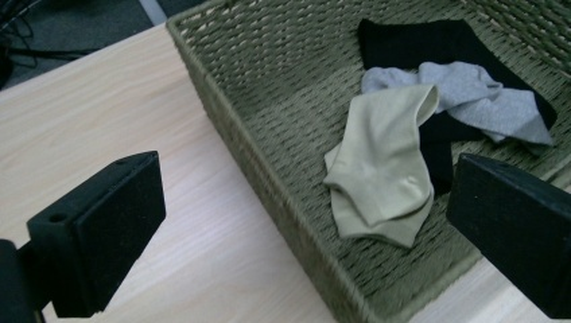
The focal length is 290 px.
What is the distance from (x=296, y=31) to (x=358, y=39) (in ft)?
0.330

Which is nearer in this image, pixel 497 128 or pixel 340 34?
pixel 497 128

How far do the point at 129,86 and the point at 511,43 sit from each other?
0.482 metres

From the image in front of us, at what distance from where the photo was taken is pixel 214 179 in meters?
0.300

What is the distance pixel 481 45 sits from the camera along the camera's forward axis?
14.28 inches

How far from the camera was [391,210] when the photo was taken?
262 mm

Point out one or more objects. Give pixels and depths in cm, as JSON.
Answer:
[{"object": "black sock", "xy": [431, 41], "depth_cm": 35.8}, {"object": "beige sock", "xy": [381, 164], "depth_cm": 26.3}, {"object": "grey sock", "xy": [472, 94], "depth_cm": 29.6}]

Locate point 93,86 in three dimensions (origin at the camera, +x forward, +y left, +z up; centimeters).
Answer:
(35.8, 23.7, 9.3)

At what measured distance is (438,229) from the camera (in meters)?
0.268

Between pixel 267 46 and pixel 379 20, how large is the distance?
0.173 m

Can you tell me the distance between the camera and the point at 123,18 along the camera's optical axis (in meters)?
1.369

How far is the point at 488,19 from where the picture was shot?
1.257ft

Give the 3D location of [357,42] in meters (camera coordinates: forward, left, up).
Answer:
(0.375, -0.092, 0.154)

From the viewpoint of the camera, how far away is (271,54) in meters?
0.326

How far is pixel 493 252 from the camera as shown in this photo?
0.077 meters

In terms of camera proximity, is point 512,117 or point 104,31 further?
point 104,31

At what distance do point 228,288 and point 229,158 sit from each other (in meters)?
0.128

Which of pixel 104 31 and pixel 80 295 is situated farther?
pixel 104 31
